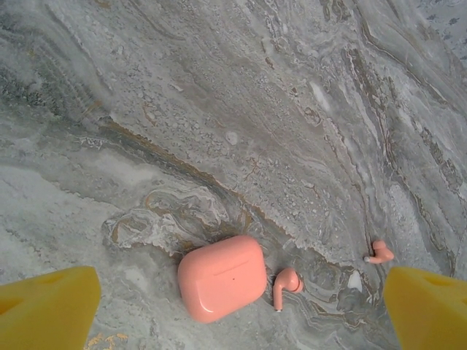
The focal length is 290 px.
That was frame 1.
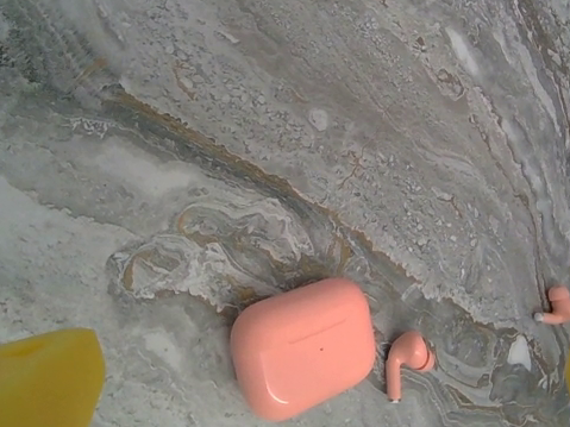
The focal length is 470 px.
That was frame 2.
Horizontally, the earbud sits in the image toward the right.
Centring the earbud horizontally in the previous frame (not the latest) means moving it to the left.
